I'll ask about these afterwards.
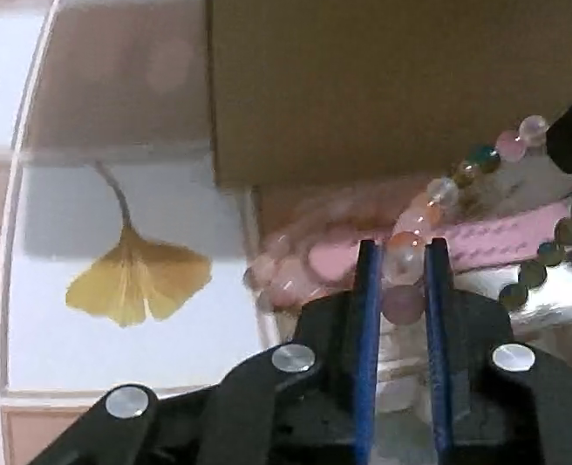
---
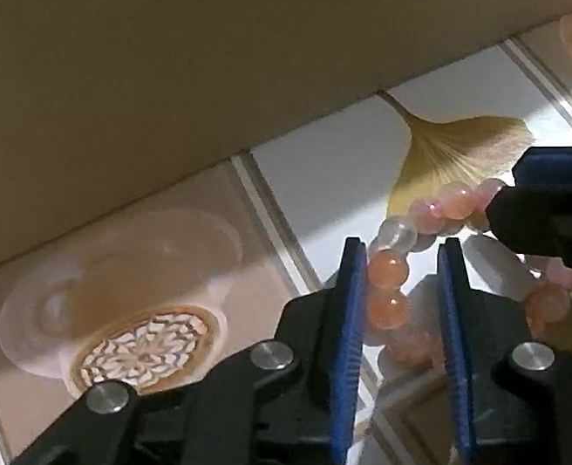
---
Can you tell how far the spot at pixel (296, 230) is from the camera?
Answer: 140mm
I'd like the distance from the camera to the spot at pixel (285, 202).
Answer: 144mm
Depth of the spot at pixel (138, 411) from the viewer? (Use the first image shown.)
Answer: 77mm
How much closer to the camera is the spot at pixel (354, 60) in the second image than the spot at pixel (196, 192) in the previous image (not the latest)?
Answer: 72mm
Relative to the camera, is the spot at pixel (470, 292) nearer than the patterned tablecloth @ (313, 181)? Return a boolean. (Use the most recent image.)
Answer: true
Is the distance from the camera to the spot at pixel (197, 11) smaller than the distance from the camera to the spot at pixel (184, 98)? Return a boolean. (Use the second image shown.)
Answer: true
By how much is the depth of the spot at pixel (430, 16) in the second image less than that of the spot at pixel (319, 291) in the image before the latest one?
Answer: 60mm
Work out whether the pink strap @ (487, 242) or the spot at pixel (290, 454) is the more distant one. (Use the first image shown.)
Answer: the pink strap @ (487, 242)
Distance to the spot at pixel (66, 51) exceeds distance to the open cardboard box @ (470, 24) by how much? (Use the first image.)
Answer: 94mm
